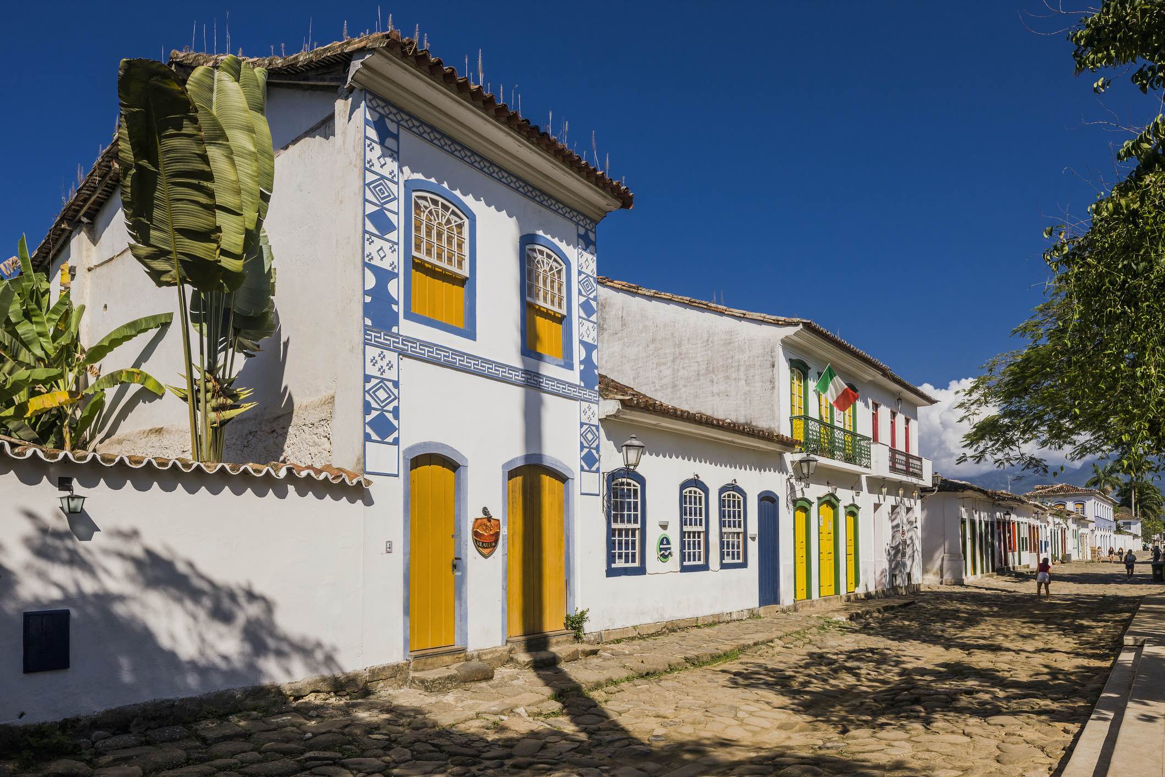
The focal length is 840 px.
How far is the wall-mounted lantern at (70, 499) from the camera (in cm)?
585.5
